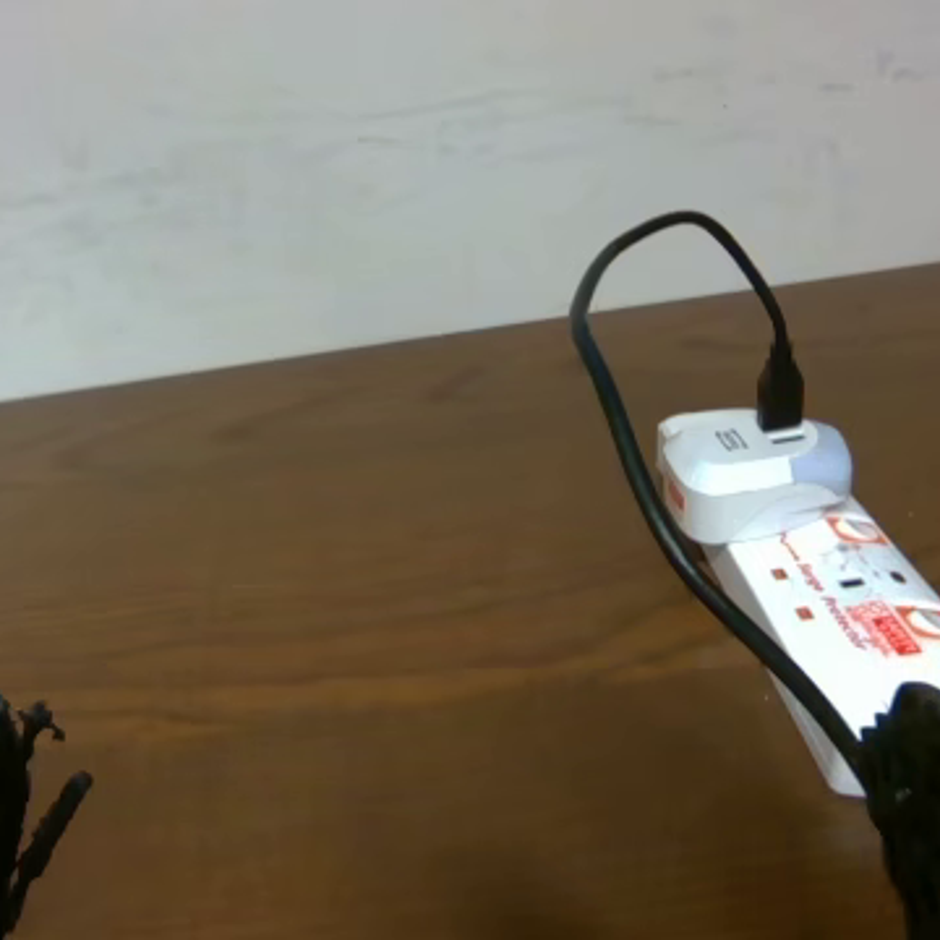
<question>What is the distance that the fingertips are from the white adapter located at 750,481?</question>
<answer>I estimate 26.2 cm.</answer>
